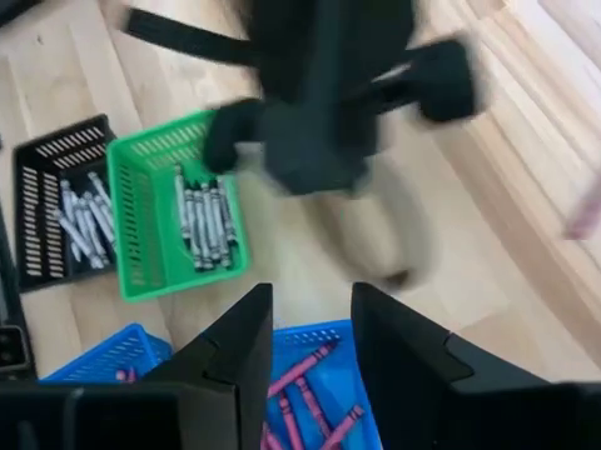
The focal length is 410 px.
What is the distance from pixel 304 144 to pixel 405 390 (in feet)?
0.482

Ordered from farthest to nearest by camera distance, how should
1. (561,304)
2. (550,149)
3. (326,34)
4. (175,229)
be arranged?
(175,229) > (550,149) > (561,304) > (326,34)

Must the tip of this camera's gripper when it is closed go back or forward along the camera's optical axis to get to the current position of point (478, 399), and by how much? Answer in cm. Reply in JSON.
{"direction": "back", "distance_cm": 5.6}

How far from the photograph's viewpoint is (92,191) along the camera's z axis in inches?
16.52

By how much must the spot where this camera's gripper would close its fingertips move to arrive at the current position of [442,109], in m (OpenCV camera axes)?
(0.075, -0.084, 0.123)

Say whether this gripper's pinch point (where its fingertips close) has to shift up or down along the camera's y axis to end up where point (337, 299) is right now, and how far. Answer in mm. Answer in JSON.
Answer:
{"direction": "down", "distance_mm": 44}

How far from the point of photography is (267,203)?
0.383m

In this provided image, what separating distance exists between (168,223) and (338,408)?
229 millimetres

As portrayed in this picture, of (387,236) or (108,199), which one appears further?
(108,199)

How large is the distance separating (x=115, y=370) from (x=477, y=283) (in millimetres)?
325

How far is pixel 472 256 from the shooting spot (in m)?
0.337

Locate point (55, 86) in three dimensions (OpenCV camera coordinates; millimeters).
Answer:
(-296, -168, 473)

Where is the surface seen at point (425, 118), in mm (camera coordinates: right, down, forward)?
(72, -62, 241)

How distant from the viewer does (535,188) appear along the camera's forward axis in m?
0.341

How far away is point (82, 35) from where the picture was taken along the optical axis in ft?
1.587

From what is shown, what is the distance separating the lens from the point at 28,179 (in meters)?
0.398

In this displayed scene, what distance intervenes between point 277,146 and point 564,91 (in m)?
0.287

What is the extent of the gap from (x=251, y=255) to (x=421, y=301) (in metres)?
0.152

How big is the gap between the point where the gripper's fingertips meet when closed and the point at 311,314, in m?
0.248

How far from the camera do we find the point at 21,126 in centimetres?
46.8

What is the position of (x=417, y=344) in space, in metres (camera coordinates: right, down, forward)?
(0.020, 0.021, 0.072)

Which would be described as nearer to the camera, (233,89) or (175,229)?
(175,229)

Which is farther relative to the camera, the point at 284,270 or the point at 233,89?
the point at 233,89

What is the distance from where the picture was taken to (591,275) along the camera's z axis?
318 mm

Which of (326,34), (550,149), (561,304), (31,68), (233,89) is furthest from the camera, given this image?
(31,68)

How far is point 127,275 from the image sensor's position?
332mm

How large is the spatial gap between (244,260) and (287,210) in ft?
0.269
